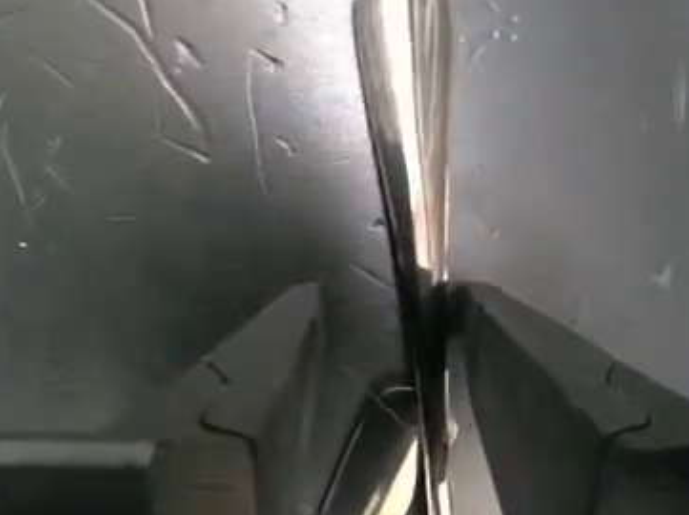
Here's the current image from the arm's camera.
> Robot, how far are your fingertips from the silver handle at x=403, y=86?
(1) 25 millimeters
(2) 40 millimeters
2
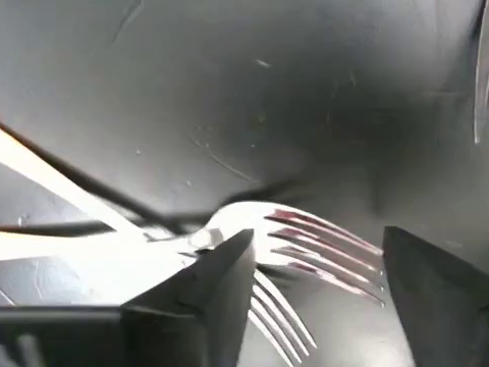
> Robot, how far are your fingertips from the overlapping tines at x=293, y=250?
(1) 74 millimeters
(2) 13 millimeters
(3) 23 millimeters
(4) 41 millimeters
3
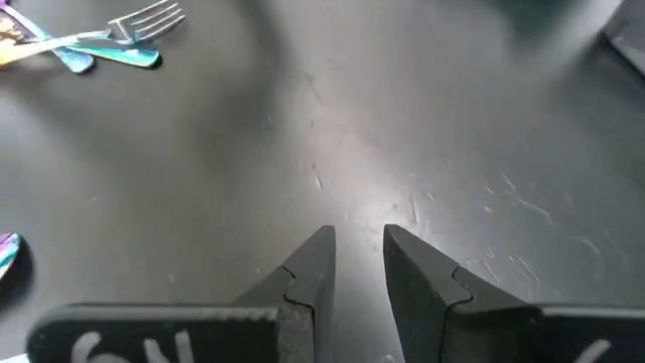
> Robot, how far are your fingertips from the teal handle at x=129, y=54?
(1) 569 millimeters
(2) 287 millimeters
2
